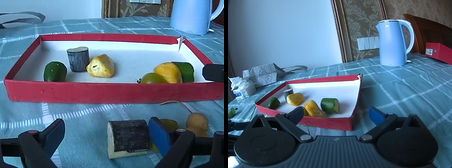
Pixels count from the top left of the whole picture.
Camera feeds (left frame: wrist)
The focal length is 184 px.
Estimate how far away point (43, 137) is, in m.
0.10
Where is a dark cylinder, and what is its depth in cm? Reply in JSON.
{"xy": [78, 59], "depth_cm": 28.6}
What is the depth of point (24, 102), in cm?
22.5
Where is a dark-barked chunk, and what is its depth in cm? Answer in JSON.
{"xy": [128, 139], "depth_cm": 14.0}
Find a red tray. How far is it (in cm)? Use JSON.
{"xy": [114, 91], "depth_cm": 22.0}
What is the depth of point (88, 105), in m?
0.23
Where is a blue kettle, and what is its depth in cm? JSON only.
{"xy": [194, 3], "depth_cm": 54.9}
